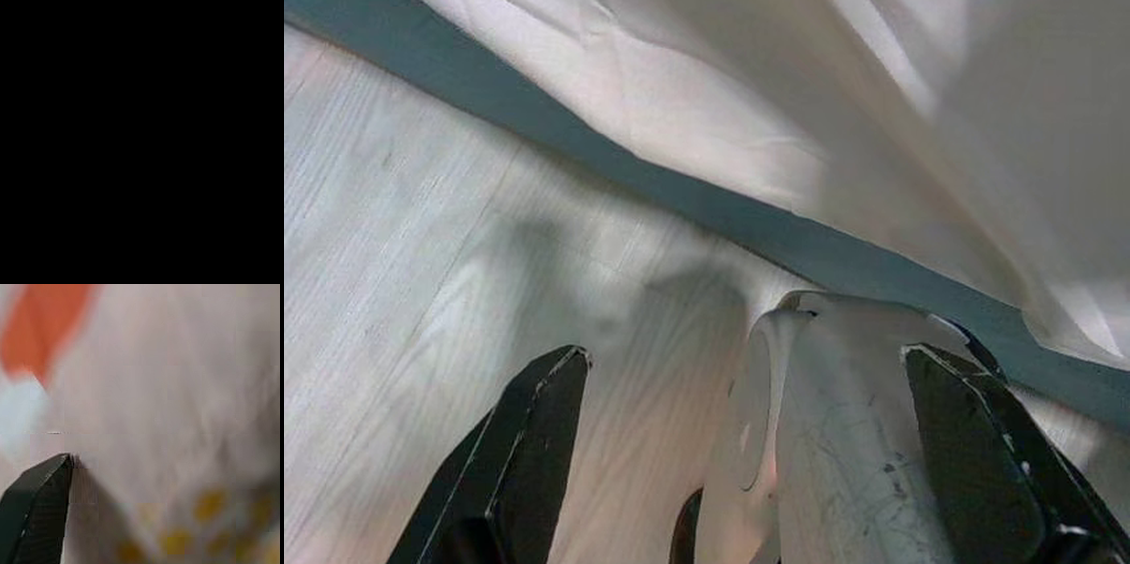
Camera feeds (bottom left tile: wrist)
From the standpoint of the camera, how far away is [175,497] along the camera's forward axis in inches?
3.86

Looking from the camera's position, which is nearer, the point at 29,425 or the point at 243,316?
the point at 243,316

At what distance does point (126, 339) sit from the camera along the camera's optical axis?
0.099m

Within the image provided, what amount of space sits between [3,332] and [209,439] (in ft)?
0.269

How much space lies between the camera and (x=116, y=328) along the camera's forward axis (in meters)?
0.102

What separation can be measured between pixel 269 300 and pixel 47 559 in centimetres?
6.9

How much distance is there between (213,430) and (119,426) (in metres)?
0.023

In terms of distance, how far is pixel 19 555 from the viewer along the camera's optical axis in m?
0.078

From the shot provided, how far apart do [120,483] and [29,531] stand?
2.7cm

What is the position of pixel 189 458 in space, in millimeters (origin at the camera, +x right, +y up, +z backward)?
(11, -7, -93)

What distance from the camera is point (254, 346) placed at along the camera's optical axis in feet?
0.282

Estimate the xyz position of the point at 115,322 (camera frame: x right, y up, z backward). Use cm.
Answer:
(-0.6, 2.4, -10.2)

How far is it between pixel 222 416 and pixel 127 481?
2.8cm

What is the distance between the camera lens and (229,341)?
8.7cm

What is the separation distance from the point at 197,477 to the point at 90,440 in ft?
0.091

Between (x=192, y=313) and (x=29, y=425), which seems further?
(x=29, y=425)

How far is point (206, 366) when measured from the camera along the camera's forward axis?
0.091 meters

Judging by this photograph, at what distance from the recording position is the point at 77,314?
11.3cm

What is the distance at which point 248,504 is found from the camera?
9.9 cm

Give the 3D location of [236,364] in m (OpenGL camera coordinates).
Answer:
(0.020, 0.012, -0.088)
